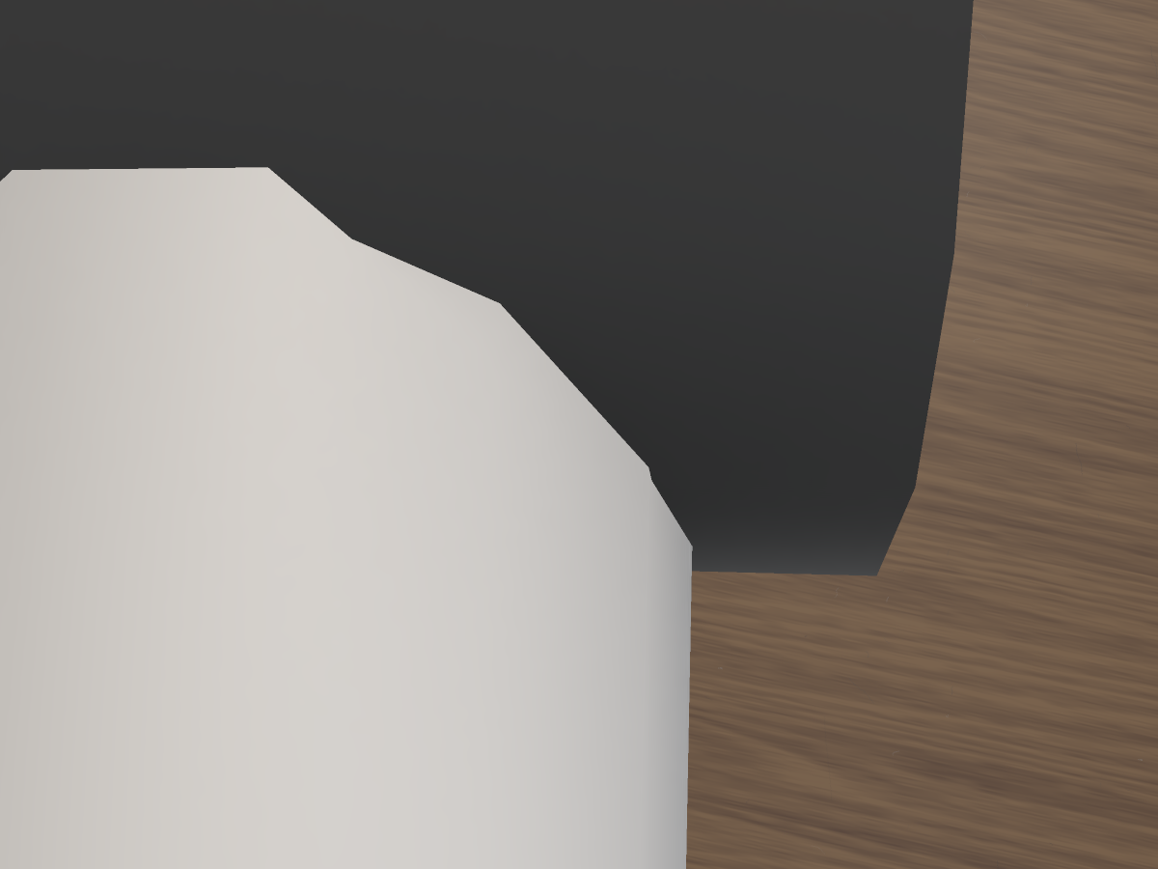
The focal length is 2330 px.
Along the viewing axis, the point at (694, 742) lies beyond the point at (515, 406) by 112.8 centimetres.
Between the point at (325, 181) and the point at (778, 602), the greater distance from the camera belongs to the point at (778, 602).
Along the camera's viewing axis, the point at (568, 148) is 16.8 centimetres out.
